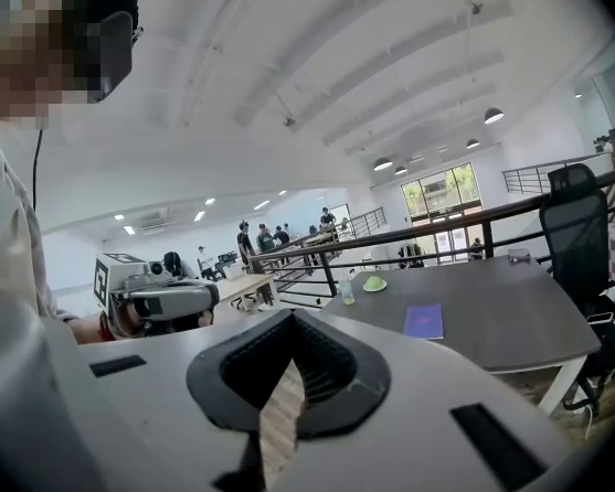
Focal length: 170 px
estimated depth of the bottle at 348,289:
96.1 centimeters
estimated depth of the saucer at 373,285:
104.4 centimeters
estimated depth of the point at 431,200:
606.7 centimeters
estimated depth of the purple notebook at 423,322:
61.9 centimeters
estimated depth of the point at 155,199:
178.2 centimeters
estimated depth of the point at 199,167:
225.5 centimeters
